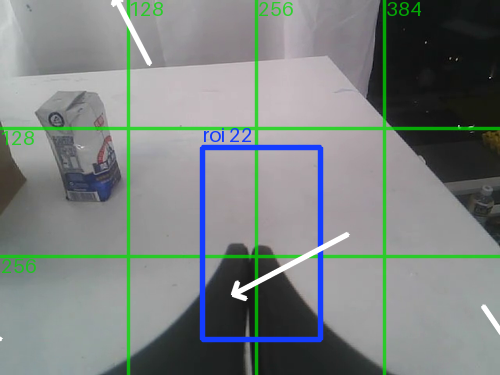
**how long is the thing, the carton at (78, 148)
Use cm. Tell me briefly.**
I'd say 11.3cm.

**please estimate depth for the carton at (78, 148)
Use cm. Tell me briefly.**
It's roughly 36.4cm from the lens.

